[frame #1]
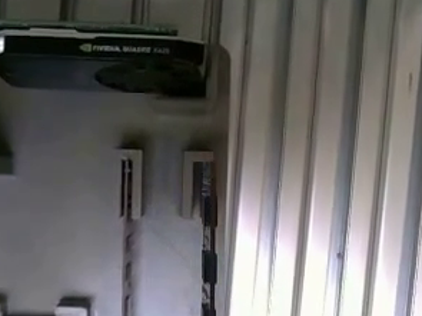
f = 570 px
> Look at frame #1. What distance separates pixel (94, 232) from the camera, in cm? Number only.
30.1
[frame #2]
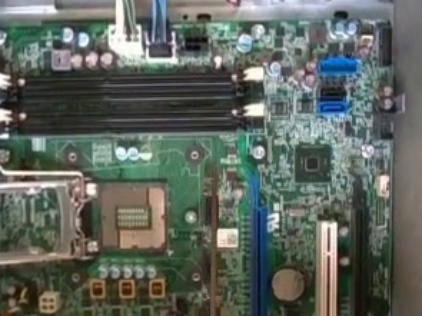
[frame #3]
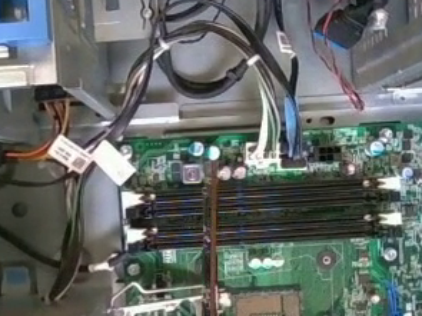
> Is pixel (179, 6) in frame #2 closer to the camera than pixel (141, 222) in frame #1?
No.
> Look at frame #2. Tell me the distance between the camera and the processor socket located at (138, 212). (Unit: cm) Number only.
34.5
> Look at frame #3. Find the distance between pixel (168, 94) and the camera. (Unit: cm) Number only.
35.4
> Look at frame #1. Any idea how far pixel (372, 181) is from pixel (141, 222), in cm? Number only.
12.9
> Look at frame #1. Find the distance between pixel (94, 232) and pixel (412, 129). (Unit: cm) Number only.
18.2
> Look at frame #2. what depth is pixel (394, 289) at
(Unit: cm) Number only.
35.2
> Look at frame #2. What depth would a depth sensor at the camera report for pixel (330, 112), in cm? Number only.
34.6
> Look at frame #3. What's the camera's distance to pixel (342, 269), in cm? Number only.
34.6
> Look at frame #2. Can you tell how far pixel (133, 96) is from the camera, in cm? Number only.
34.1
